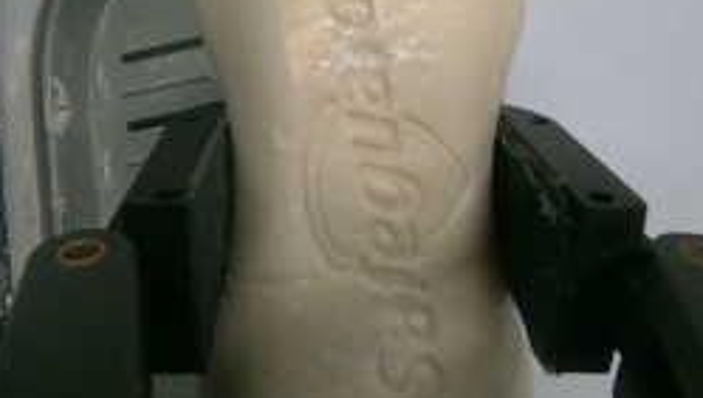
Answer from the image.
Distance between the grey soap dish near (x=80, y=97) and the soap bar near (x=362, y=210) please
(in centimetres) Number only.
8.1
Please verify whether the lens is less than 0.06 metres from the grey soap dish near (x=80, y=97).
no
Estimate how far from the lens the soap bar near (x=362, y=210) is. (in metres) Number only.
0.077
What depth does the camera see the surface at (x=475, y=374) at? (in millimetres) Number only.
80
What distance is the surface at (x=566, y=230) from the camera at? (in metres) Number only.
0.073
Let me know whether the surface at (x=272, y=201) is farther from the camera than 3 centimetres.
yes
